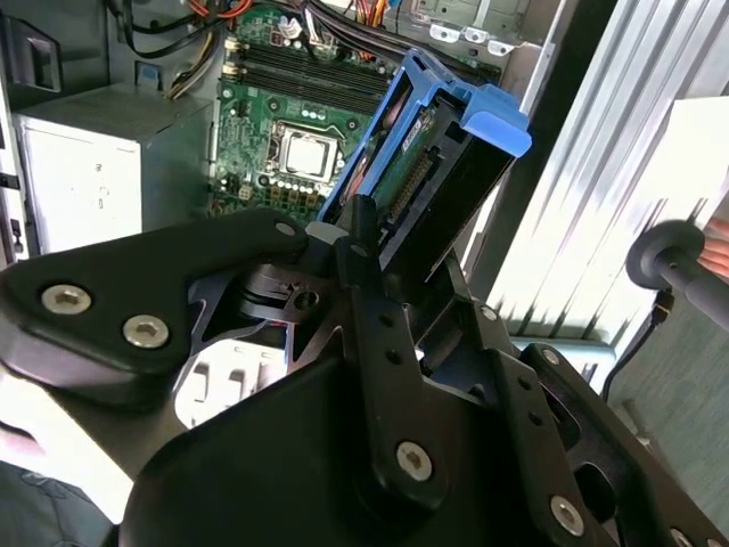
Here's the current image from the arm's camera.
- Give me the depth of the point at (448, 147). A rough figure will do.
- The point at (448, 147) sits about 13 cm away.
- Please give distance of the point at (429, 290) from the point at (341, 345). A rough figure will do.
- Around 6 cm, point to point.
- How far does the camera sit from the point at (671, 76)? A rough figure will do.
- It's roughly 41 cm from the lens.
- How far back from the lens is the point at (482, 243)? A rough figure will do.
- That's 31 cm.
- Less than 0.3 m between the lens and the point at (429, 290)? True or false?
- True
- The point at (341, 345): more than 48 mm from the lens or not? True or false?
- True
